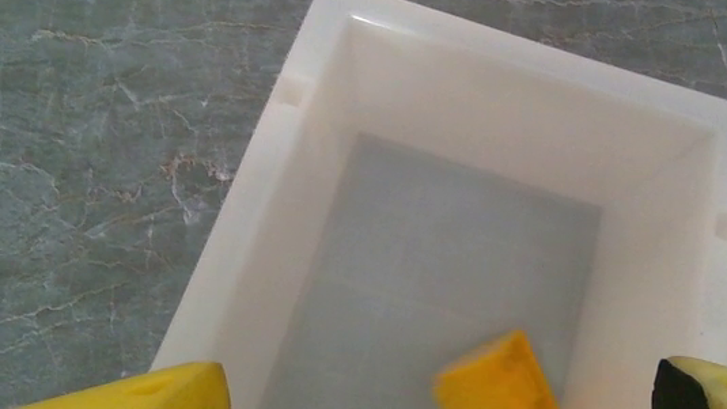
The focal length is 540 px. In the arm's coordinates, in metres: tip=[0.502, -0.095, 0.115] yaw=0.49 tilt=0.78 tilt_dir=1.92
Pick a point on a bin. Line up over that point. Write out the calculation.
Bin: at (517, 114)
Spot straight below the gripper: (399, 378)
Offset right in the picture ≈ 0.032 m
Offset up in the picture ≈ 0.077 m
Picture right, in the arm's axes = (cos(yaw), sin(yaw)) = (cos(0.49), sin(0.49)) = (0.882, 0.471)
Picture up, in the arm's axes = (-sin(yaw), cos(yaw)) = (-0.471, 0.882)
Move = offset right × picture right + offset up × picture up = 0.032 × (0.882, 0.471) + 0.077 × (-0.471, 0.882) = (-0.008, 0.083) m
New position = tip + move = (0.502, -0.095) + (-0.008, 0.083) = (0.494, -0.012) m
Length of the move = √((-0.008)² + 0.083²) = 0.083 m
Lined up to begin with (within 0.02 m)? 0.083 ≥ 0.02, so no
